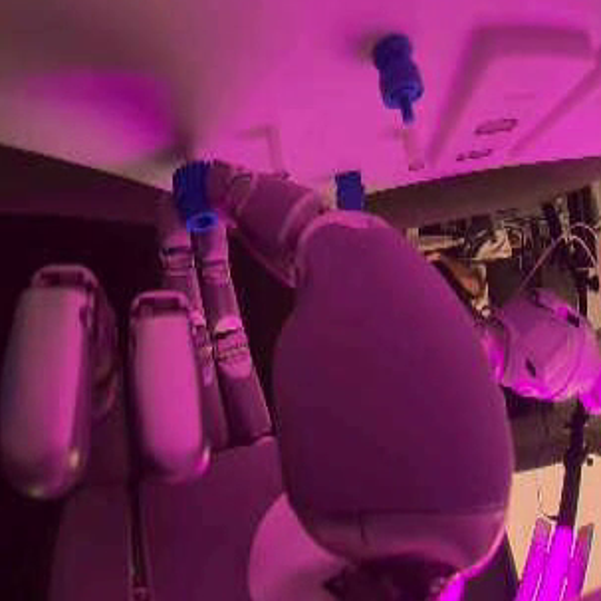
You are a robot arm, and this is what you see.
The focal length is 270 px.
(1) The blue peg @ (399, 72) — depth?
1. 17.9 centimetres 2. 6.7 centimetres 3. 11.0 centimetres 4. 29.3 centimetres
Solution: 2.
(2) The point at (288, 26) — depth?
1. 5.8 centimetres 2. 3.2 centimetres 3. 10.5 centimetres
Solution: 1.
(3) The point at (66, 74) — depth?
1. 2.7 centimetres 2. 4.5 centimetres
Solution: 2.
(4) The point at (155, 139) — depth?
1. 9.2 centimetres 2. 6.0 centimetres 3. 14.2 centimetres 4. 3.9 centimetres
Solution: 1.
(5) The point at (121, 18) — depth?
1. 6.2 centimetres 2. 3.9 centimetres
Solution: 2.
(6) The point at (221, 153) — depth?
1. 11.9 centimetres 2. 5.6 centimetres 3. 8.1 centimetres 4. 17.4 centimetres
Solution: 1.
